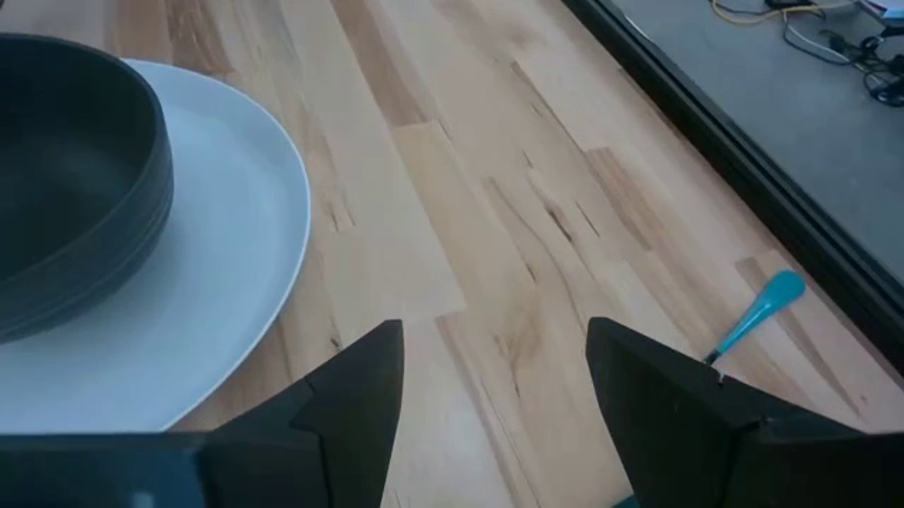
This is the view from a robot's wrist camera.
To avoid a collision with the plate at (110,374), should the gripper sidestep left or right?

Right.

Which way does the small black bowl at (86,157) need to move, left or right, to be horizontally centred in the photo?

Right.

Is the gripper's fingertip position short of the plate at (110,374) after moving 40 mm forward?

Yes.

The plate at (110,374) is the goal: which vertical direction on screen gets the small black bowl at (86,157) there?

Down.

